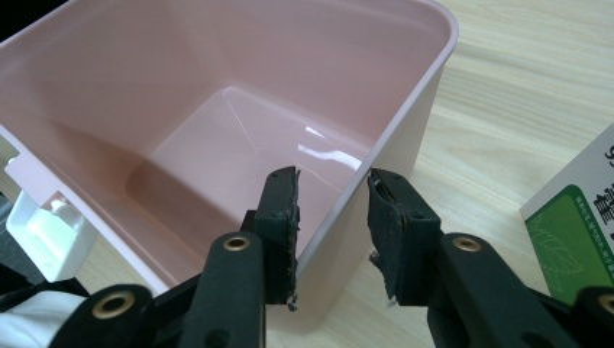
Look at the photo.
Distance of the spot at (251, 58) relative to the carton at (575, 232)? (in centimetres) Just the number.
25.0
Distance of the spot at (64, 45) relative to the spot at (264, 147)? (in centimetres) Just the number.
15.0
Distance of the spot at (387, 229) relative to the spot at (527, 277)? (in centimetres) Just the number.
16.8
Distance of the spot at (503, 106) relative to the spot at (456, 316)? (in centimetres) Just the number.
25.1
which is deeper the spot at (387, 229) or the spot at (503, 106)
spot at (503, 106)
